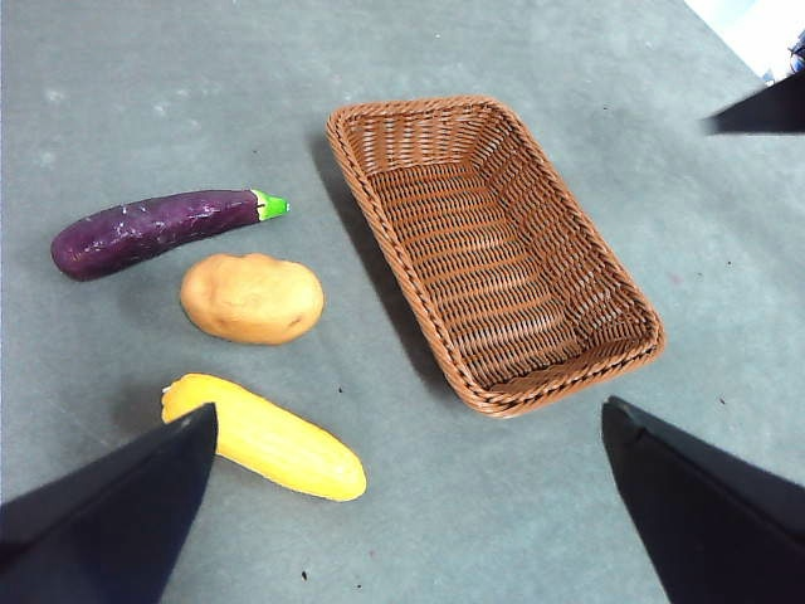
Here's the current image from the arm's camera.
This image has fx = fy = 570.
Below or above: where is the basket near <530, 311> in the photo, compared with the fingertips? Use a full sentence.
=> The basket near <530, 311> appears above the fingertips in the photo.
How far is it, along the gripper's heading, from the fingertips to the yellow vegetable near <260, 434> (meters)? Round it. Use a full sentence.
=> The approach depth from the fingertips to the yellow vegetable near <260, 434> is about 0.18 m.
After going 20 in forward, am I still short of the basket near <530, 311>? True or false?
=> False.
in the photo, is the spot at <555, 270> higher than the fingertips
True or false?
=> True.
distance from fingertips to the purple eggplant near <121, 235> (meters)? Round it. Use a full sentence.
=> From the fingertips, the distance to the purple eggplant near <121, 235> comes to 0.33 m.
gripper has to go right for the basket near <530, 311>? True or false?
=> True.
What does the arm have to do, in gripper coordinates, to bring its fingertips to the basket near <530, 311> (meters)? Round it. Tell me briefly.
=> Shift 0.10 m right, 0.11 m down and 0.35 m forward.
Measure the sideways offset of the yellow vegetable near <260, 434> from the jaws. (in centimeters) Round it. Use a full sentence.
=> The horizontal offset in the image from the tool tip to the yellow vegetable near <260, 434> is 9 cm left.
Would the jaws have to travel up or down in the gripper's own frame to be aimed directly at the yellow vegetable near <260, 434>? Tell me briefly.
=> You'd move down.
